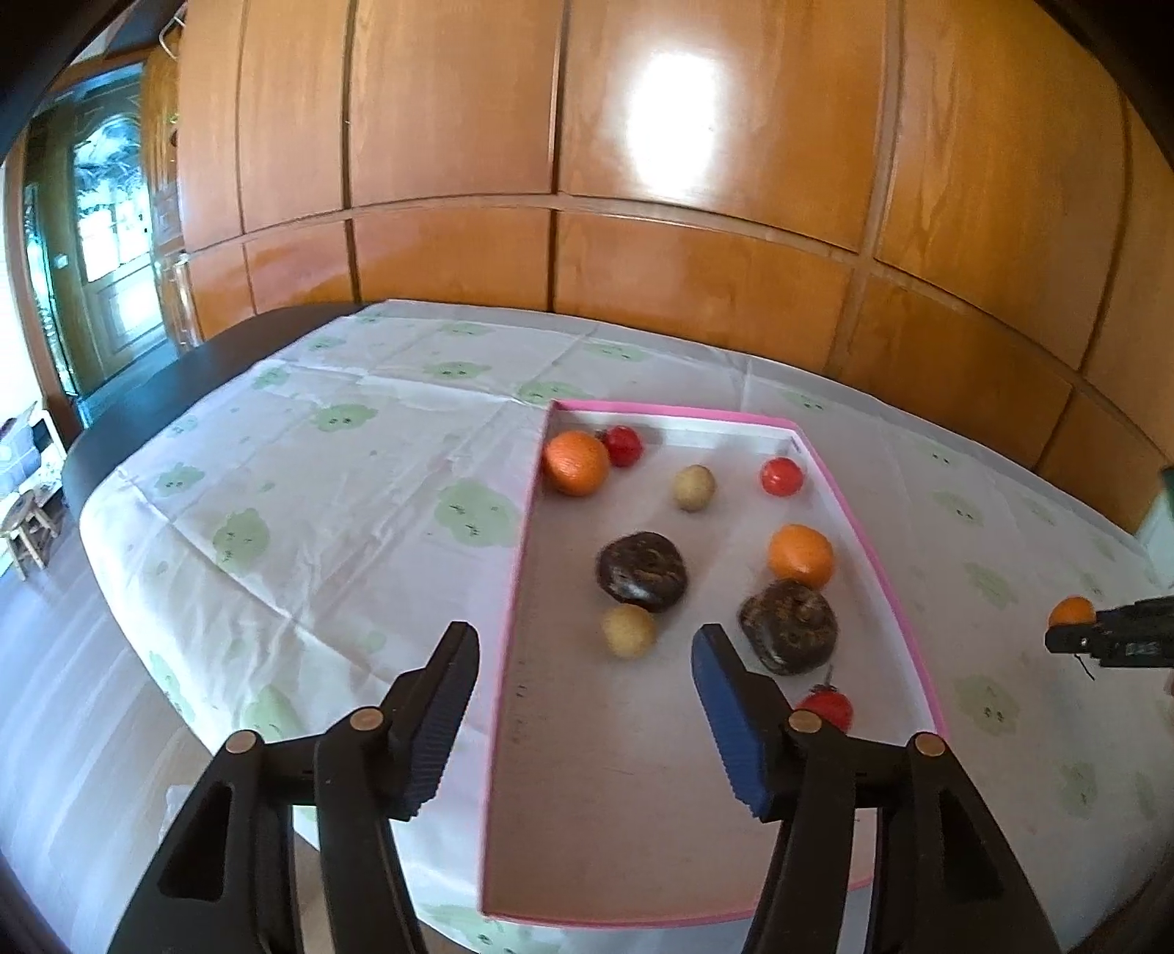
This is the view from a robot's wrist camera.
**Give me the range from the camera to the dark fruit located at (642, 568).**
199mm.

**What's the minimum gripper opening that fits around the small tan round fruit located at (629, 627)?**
22mm.

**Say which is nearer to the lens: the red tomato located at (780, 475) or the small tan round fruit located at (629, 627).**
The small tan round fruit.

